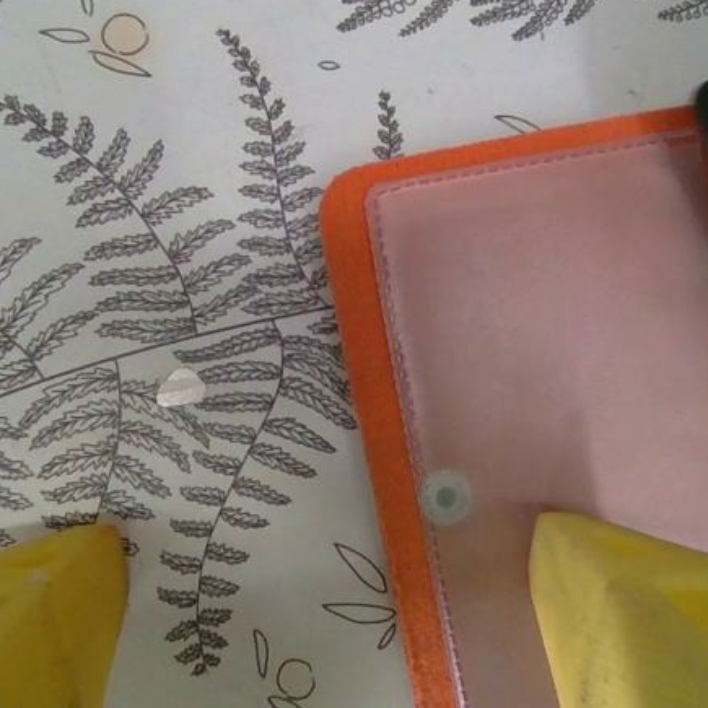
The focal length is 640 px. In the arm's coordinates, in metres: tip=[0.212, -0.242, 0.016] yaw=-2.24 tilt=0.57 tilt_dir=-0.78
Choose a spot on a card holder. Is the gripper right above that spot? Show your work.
Card holder: at (560, 340)
Where the gripper would land: (325, 545)
Offset right in the image ≈ 0.036 m
Offset up in the image ≈ 0.031 m
Image right, in the arm's axes = (cos(yaw), sin(yaw)) = (cos(-2.24), sin(-2.24)) = (-0.620, -0.784)
Image up, in the arm's axes = (-sin(yaw), cos(yaw)) = (0.784, -0.620)
Move = offset right * image right + offset up * image up = 0.036 * (-0.620, -0.784) + 0.031 * (0.784, -0.620) = (0.002, -0.047) m
Target = tip + move = (0.212, -0.242) + (0.002, -0.047) = (0.214, -0.289) m
Length of the move = sqrt(0.002^2 + (-0.047)^2) = 0.047 m
Lined up (within 0.02 m)? 0.047 >= 0.02, so no
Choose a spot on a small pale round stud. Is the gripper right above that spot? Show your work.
Small pale round stud: at (448, 489)
Where the gripper would land: (325, 545)
Offset right in the image ≈ 0.018 m
Offset up in the image ≈ 0.008 m
Image right, in the arm's axes = (cos(yaw), sin(yaw)) = (cos(-2.24), sin(-2.24)) = (-0.620, -0.784)
Image up, in the arm's axes = (-sin(yaw), cos(yaw)) = (0.784, -0.620)
Move = offset right * image right + offset up * image up = 0.018 * (-0.620, -0.784) + 0.008 * (0.784, -0.620) = (-0.005, -0.019) m
Target = tip + move = (0.212, -0.242) + (-0.005, -0.019) = (0.207, -0.261) m
Length of the move = sqrt((-0.005)^2 + (-0.019)^2) = 0.01965 m
Lined up (within 0.02 m)? 0.01965 < 0.02, so yes
